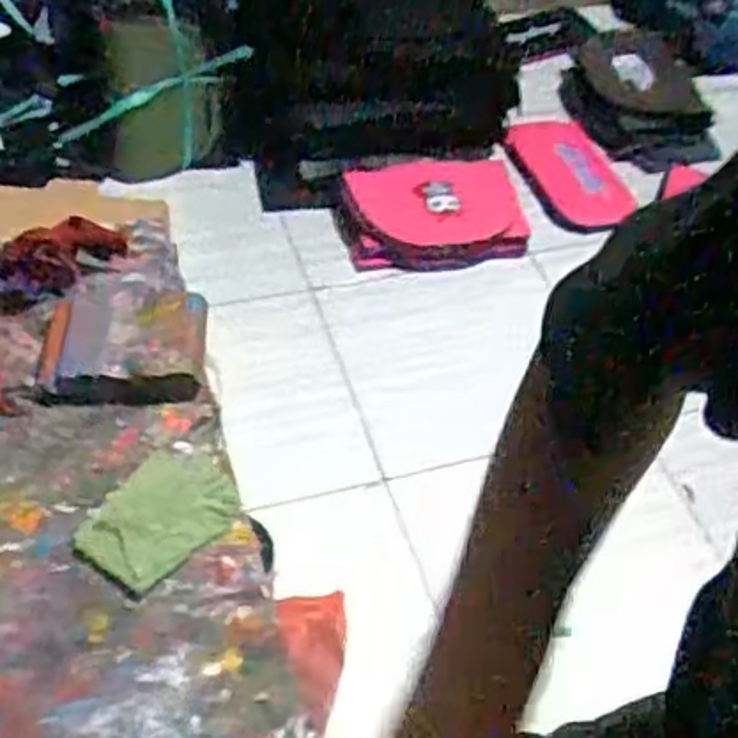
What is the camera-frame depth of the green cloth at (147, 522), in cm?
55.8
